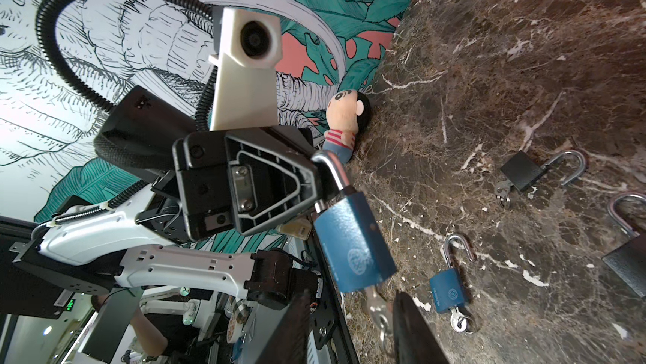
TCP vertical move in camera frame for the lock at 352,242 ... Up
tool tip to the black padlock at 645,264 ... 215 mm
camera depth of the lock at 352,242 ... 106 mm
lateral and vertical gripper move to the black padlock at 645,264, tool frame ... Right: 201 mm, down: 46 mm
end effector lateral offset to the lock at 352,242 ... Right: 3 mm
